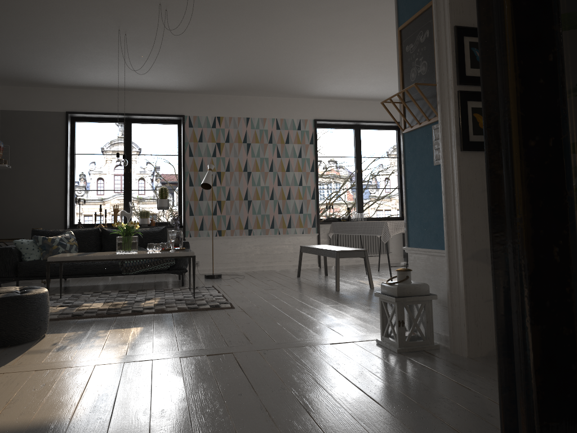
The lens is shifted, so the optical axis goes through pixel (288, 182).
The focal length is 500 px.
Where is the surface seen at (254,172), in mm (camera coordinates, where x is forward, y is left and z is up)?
(8556, 585, 165)

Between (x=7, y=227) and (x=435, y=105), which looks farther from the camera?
(x=7, y=227)

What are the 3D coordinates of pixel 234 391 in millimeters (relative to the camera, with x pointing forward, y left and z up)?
(2347, 253, -984)

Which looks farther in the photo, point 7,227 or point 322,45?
point 7,227

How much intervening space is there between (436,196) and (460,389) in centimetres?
124

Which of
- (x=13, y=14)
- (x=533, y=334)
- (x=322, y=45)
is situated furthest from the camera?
(x=322, y=45)

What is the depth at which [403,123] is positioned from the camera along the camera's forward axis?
3.55 m

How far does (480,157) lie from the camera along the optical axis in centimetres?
295

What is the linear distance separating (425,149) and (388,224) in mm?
2645

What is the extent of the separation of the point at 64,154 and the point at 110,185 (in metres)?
31.0

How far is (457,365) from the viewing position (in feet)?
8.77

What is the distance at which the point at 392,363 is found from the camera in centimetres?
273

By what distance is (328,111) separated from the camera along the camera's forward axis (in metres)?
9.00

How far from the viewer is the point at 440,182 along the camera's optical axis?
3.13 m

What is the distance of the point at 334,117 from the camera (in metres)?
9.02

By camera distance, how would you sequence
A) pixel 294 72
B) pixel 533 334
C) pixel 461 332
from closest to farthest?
1. pixel 533 334
2. pixel 461 332
3. pixel 294 72

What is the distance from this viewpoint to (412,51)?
11.3ft

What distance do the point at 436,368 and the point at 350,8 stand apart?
12.4ft

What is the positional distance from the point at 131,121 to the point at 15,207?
2.19 metres

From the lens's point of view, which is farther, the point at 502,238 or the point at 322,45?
the point at 322,45

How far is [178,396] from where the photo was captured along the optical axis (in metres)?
2.30

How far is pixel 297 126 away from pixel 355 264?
2742 millimetres

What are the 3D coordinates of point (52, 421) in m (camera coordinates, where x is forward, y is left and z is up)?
(2.03, 0.96, -0.97)
